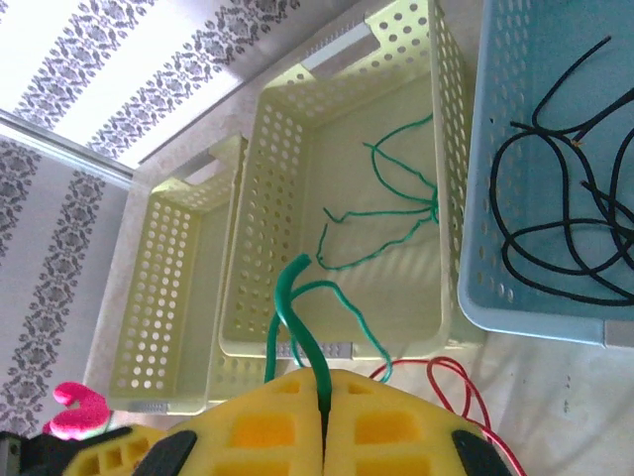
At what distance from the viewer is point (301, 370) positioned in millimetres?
88

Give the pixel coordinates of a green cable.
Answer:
(285, 297)

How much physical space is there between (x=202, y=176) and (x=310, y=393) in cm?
50.3

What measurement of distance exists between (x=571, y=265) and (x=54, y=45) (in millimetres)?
755

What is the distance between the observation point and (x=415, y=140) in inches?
14.37

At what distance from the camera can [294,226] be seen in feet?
1.40

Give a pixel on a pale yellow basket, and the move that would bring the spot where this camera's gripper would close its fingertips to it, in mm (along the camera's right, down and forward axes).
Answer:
(260,178), offset (-60, -101, 312)

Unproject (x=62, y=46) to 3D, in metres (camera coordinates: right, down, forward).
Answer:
(-0.403, -0.310, 0.610)

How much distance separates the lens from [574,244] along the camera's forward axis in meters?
0.25

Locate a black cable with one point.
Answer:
(540, 222)

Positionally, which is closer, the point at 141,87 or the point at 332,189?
the point at 332,189

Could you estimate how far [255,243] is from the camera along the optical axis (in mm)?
381

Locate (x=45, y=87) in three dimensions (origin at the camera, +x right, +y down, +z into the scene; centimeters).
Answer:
(-49.0, -27.8, 69.4)

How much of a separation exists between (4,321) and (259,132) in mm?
637

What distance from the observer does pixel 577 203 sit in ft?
0.83

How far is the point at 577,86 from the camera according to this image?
0.915 feet

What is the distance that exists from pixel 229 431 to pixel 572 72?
0.34m

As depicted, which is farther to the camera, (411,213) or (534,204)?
(411,213)

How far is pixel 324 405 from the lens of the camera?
7.3cm

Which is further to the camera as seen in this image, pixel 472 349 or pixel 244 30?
pixel 244 30

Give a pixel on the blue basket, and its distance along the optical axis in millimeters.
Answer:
[474, 149], 230 millimeters
